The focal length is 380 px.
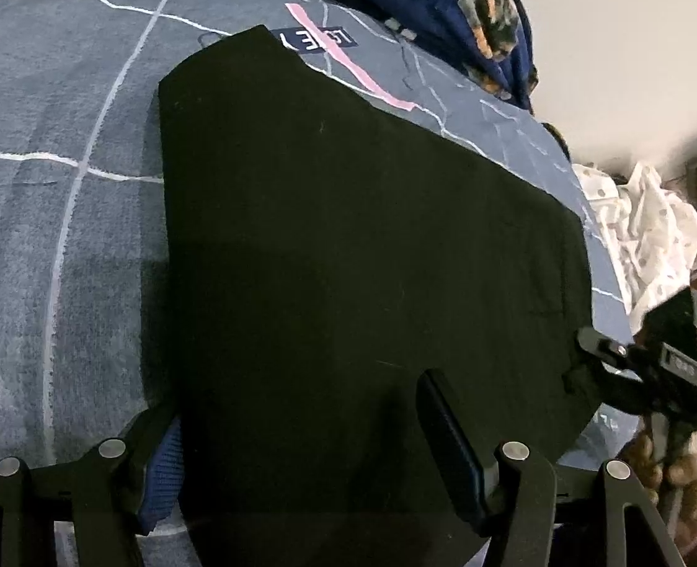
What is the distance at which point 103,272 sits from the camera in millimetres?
107

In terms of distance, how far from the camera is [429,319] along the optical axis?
15.2 centimetres

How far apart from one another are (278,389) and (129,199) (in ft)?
0.286

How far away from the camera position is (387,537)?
0.108m

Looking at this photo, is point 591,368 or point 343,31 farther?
point 343,31

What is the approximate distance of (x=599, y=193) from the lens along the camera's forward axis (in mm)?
932

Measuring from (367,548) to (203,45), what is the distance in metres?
0.246

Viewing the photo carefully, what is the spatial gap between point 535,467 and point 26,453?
5.22 inches

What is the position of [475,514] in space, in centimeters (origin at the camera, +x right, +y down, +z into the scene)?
(2.8, 4.8, 6.6)

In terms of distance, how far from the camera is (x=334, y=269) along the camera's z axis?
0.417 feet

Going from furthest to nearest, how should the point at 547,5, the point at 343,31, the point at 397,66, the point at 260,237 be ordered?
the point at 547,5, the point at 397,66, the point at 343,31, the point at 260,237

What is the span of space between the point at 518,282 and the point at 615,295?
54.2cm

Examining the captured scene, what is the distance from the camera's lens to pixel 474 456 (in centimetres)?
7.6

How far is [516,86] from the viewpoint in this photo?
20.19 inches

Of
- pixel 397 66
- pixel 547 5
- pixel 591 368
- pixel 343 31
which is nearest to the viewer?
pixel 591 368

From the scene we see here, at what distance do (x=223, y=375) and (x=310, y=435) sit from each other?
1.23 inches

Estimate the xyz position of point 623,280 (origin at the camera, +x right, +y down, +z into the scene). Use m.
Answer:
(0.828, -0.003, 0.926)

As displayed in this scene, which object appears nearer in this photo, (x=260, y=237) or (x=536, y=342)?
(x=260, y=237)

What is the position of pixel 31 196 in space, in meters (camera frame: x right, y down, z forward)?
(-0.108, -0.029, 0.095)

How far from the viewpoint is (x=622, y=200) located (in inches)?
38.21

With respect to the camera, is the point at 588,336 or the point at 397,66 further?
the point at 397,66

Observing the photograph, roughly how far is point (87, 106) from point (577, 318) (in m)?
0.324

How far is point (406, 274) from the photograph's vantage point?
5.93 inches
